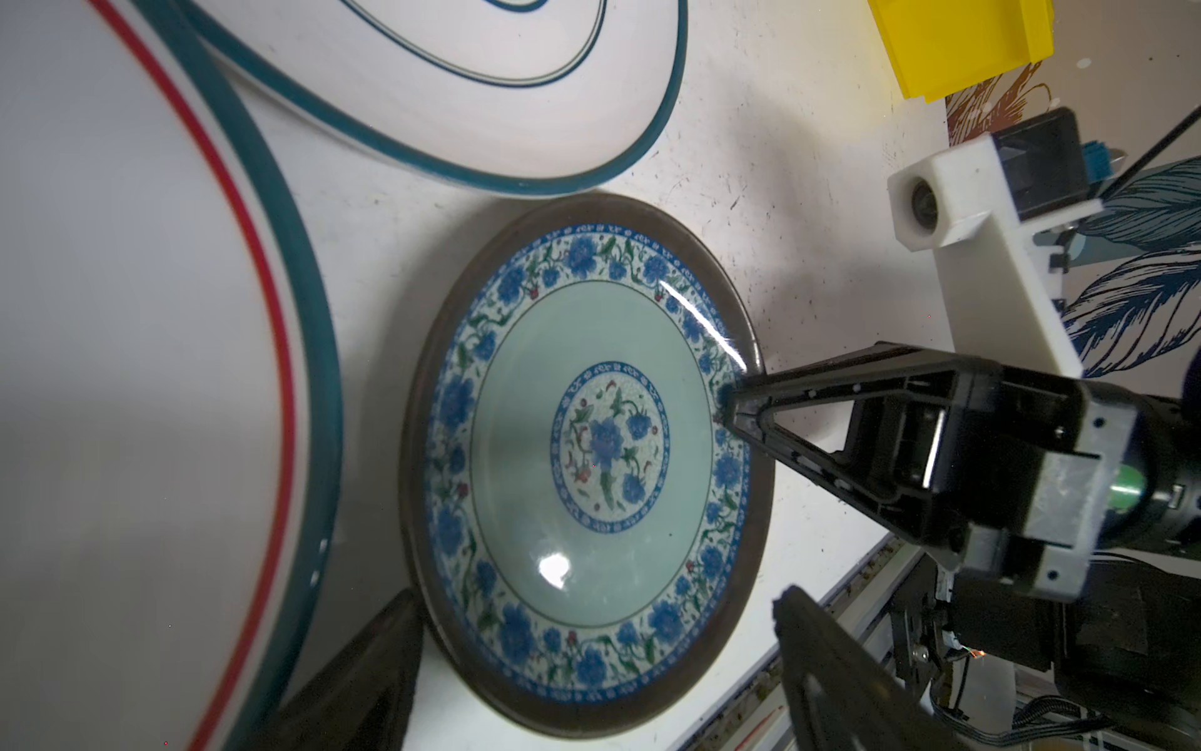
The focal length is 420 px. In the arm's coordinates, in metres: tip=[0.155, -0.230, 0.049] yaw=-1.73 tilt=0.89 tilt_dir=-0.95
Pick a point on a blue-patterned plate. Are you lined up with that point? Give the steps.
Blue-patterned plate: at (585, 504)
Spot straight below the gripper: (524, 568)
Gap right in the image ≈ 0.022 m
Gap up in the image ≈ 0.013 m
Image right, in the arm's axes = (cos(yaw), sin(yaw)) = (cos(-1.73), sin(-1.73)) = (-0.159, -0.987)
Image up, in the arm's axes = (-sin(yaw), cos(yaw)) = (0.987, -0.159)
Move = gap right · image right + gap up · image up = 0.022 · (-0.159, -0.987) + 0.013 · (0.987, -0.159) = (0.009, -0.024) m
Goal = tip + move = (0.155, -0.230) + (0.009, -0.024) = (0.164, -0.254) m
Distance to move = √(0.009² + (-0.024)²) = 0.026 m
Lined up (within 0.02 m)? 0.026 ≥ 0.02, so no
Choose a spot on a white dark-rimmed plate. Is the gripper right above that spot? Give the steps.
White dark-rimmed plate: at (172, 397)
Spot straight below the gripper: (524, 568)
Gap right in the image ≈ -0.074 m
Gap up in the image ≈ 0.043 m
Image right, in the arm's axes = (cos(yaw), sin(yaw)) = (cos(-1.73), sin(-1.73)) = (-0.159, -0.987)
Image up, in the arm's axes = (-sin(yaw), cos(yaw)) = (0.987, -0.159)
Move = gap right · image right + gap up · image up = -0.074 · (-0.159, -0.987) + 0.043 · (0.987, -0.159) = (0.054, 0.066) m
Goal = tip + move = (0.155, -0.230) + (0.054, 0.066) = (0.209, -0.164) m
Distance to move = √(0.054² + 0.066²) = 0.085 m
Lined up (within 0.02 m)? 0.085 ≥ 0.02, so no
